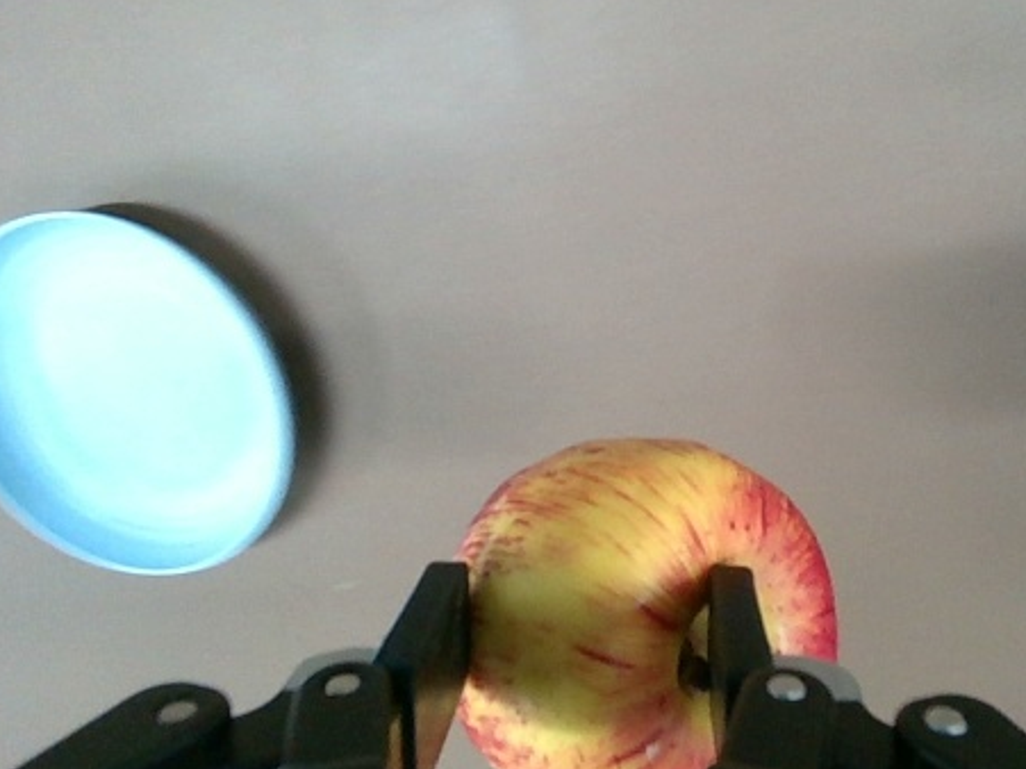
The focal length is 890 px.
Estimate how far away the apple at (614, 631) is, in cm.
15.5
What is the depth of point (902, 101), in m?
0.36
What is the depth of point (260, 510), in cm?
45.5
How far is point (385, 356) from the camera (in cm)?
44.2
